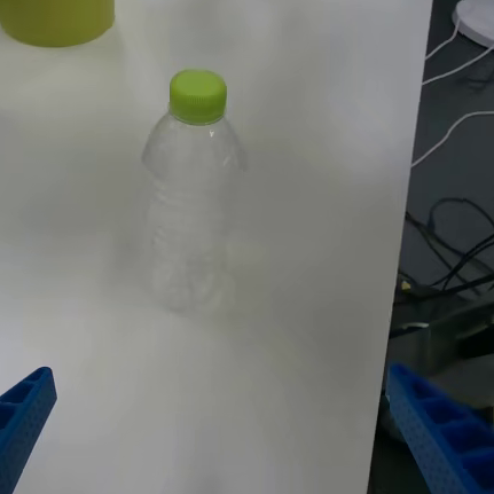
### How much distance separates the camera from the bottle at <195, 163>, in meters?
0.255 meters

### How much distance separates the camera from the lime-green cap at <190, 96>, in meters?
0.232 meters

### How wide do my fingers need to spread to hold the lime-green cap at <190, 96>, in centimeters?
3.0 centimeters

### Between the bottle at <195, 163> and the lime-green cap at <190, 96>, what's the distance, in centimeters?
3.7 centimeters

